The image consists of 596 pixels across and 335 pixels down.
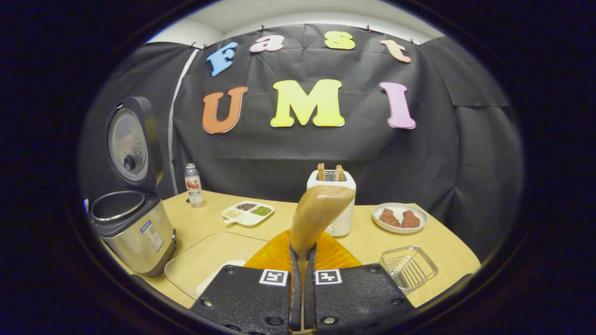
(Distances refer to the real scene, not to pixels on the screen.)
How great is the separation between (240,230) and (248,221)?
47 millimetres

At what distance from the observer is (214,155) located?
721 mm

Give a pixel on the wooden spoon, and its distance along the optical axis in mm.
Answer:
(317,214), 87 mm

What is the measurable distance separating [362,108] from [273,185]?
1.999 ft

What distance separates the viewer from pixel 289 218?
47.2cm

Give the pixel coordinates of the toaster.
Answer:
[344, 223]

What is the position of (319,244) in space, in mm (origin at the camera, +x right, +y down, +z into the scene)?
(16, 68, 106)

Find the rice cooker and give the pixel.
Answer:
[132,228]

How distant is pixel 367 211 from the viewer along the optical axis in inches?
20.26

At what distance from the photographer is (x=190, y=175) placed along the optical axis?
445 millimetres

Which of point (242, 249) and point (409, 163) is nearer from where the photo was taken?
point (242, 249)

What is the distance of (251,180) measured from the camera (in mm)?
717

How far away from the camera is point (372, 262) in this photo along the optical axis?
0.781ft

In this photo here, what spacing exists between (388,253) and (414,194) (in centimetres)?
54.8

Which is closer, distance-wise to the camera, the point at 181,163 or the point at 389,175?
the point at 389,175

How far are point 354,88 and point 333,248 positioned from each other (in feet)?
2.63

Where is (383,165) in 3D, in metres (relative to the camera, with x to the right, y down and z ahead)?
(0.397, -0.028, 0.630)

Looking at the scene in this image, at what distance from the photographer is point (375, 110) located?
603mm

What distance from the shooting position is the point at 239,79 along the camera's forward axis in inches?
26.15
